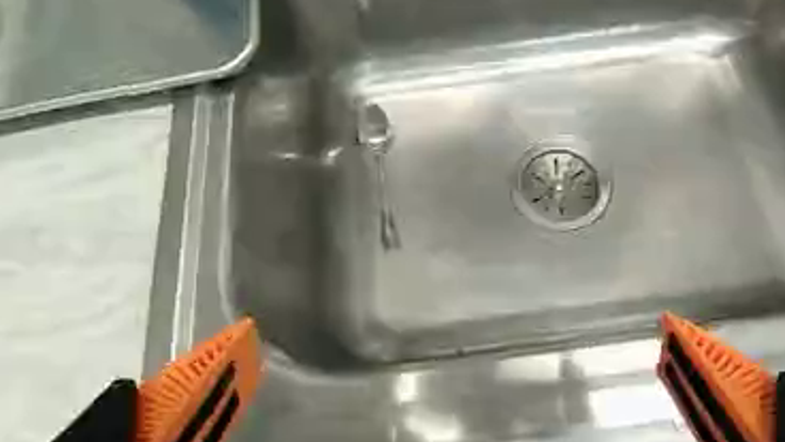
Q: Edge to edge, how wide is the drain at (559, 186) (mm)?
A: About 95mm.
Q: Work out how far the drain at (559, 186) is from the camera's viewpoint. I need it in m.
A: It's roughly 0.524m from the lens.
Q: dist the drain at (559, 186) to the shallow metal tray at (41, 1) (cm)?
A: approx 48.8cm
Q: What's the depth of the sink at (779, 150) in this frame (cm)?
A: 51.2cm from the camera.
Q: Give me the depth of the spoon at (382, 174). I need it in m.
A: 0.542m.
